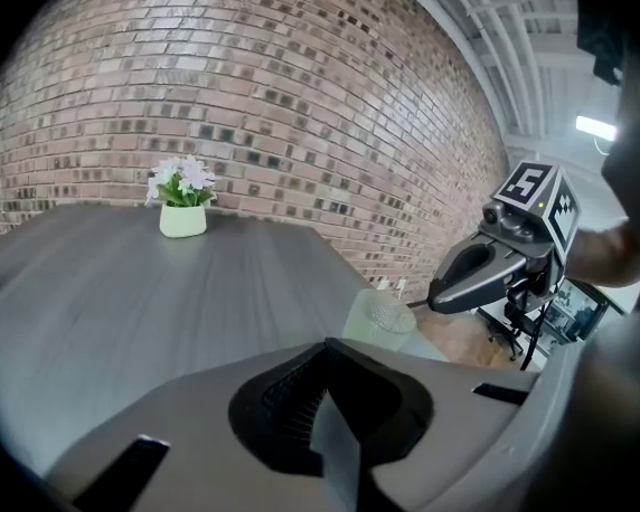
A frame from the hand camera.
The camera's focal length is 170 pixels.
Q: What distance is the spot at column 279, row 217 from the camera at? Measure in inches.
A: 27.7 inches
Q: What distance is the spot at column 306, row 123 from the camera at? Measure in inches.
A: 21.7 inches
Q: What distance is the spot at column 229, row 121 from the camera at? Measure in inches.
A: 17.8 inches
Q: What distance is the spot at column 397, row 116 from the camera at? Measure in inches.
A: 25.9 inches
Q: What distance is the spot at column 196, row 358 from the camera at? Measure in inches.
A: 6.0 inches
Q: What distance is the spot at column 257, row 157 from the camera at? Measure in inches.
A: 21.8 inches
